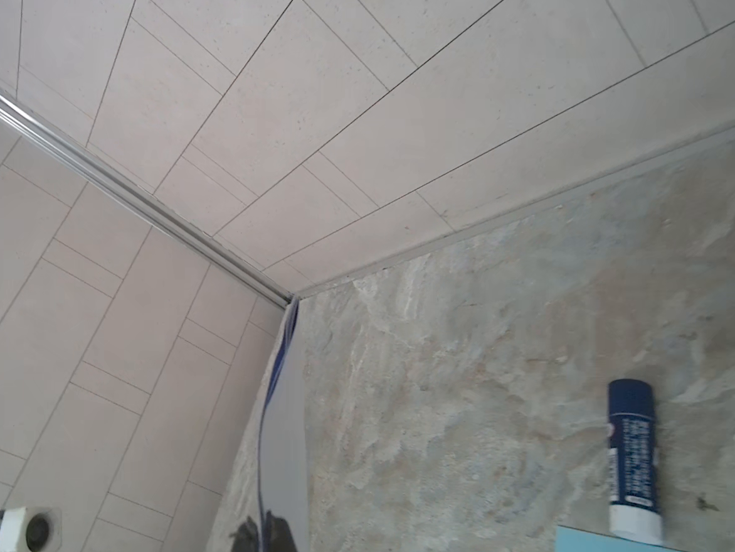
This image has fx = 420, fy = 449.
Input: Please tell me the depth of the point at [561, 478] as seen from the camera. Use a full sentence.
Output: Looking through the camera, the point at [561, 478] is about 365 mm away.
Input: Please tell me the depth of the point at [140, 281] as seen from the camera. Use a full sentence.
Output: Looking through the camera, the point at [140, 281] is about 699 mm away.
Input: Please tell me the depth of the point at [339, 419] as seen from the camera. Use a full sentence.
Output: Looking through the camera, the point at [339, 419] is about 564 mm away.
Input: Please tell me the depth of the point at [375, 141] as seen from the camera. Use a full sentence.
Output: Looking through the camera, the point at [375, 141] is about 544 mm away.
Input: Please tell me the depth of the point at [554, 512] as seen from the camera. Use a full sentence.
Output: Looking through the camera, the point at [554, 512] is about 355 mm away.
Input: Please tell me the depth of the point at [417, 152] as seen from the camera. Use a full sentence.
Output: Looking through the camera, the point at [417, 152] is about 546 mm away.
